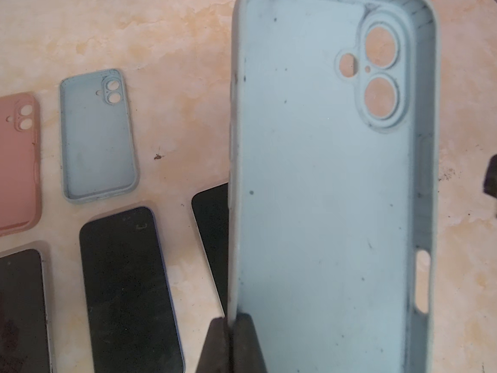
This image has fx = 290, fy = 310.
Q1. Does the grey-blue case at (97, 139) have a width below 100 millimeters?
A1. yes

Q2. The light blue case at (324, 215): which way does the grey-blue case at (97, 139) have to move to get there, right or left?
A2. right

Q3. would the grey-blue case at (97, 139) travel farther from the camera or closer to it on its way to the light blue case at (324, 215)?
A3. closer

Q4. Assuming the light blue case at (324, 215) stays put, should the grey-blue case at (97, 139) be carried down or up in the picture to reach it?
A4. down

